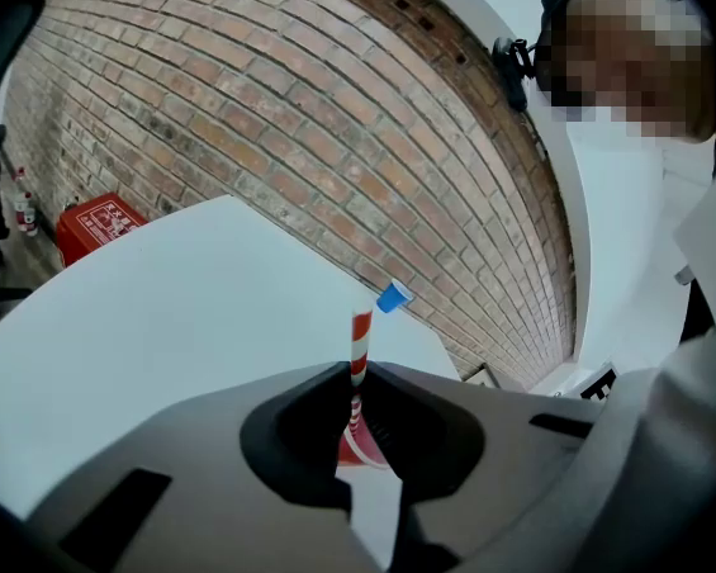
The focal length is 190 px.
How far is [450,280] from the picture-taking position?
2.040ft

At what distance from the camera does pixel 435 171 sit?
0.417 metres

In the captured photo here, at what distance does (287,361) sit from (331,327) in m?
0.117

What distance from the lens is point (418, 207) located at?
46.6 centimetres

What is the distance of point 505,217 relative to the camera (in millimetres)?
511

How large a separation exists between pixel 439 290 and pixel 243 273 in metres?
0.590

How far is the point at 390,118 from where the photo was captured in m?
0.337

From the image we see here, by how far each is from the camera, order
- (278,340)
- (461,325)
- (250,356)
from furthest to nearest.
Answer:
(461,325) > (278,340) > (250,356)

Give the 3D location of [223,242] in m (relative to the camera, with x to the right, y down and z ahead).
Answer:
(-0.224, -0.069, 0.274)

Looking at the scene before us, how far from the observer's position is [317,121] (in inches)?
12.81

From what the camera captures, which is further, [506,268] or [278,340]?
[506,268]

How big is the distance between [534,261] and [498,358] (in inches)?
28.11

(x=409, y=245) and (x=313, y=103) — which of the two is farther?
(x=409, y=245)

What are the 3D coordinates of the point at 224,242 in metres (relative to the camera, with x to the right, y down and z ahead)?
(-0.223, -0.070, 0.276)

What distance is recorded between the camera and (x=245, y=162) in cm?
35.1

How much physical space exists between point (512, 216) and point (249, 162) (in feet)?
2.585

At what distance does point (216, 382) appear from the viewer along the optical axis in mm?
148
